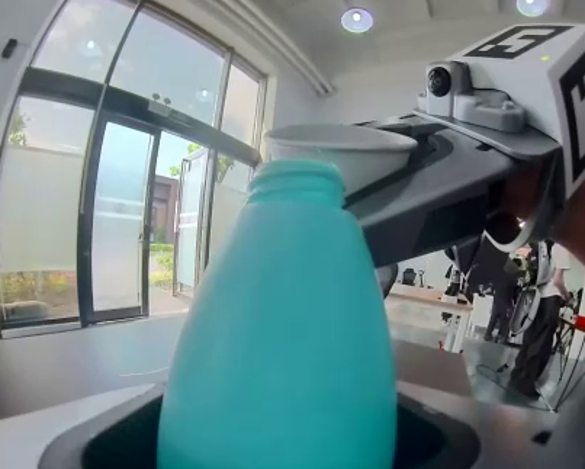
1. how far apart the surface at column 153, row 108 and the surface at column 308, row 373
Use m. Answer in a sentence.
The vector from the surface at column 153, row 108 to the surface at column 308, row 373 has a length of 3.16 m.
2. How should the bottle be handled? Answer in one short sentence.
Grip it gently around the body and keep it upright, since its top looks uncapped.
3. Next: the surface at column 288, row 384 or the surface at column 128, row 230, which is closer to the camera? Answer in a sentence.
For the surface at column 288, row 384 versus the surface at column 128, row 230, closer to the camera is the surface at column 288, row 384.
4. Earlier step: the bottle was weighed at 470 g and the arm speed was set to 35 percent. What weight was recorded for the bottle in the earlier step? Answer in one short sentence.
The recorded weight was 470 g.
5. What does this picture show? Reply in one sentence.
A bottle stands close to the camera in a bright room, with a white cup and a robot arm behind it and large windows to the left.
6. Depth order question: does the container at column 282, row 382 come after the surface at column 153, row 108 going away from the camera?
nope
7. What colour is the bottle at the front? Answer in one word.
Turquoise
